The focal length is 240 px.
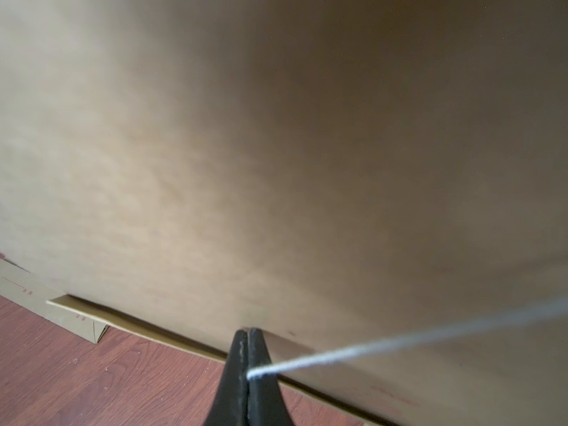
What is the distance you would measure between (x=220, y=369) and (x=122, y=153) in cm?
35.1

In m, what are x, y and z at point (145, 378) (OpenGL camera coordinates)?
(-0.181, -0.201, -0.291)

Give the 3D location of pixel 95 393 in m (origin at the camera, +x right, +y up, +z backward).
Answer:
(-0.236, -0.210, -0.271)

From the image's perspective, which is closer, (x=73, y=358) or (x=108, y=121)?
(x=108, y=121)

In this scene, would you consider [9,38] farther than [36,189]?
No

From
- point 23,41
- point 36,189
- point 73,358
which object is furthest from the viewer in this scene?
point 73,358

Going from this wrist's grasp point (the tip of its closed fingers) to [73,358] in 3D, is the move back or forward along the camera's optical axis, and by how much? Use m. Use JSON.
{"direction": "forward", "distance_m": 0.192}

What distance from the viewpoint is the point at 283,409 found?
0.206 ft

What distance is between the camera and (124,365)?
294 millimetres

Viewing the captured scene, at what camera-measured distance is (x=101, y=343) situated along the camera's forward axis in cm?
30.3

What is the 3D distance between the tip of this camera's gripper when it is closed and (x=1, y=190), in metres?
0.092

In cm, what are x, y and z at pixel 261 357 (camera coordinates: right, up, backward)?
(-0.8, -4.4, -7.8)

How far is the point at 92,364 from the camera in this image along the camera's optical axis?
0.287 m

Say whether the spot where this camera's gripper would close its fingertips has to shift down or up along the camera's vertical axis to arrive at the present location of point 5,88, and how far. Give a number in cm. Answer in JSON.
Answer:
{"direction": "up", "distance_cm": 6.8}

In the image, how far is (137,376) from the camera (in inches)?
11.45

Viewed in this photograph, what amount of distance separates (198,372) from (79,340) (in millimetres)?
173

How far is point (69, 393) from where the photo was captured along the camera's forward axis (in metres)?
0.266

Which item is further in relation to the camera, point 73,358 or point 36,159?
point 73,358

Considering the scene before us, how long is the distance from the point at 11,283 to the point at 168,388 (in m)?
0.296

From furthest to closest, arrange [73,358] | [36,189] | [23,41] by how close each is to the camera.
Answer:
1. [73,358]
2. [36,189]
3. [23,41]

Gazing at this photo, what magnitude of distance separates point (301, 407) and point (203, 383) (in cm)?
12.8

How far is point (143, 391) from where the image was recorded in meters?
0.284

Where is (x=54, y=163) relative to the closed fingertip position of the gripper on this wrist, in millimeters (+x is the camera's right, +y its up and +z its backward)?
(-32, 58, 54)

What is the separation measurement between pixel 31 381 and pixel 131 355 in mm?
120

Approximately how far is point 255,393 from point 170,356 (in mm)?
319

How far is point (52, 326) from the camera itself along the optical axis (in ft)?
0.989

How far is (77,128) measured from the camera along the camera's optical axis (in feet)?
0.114
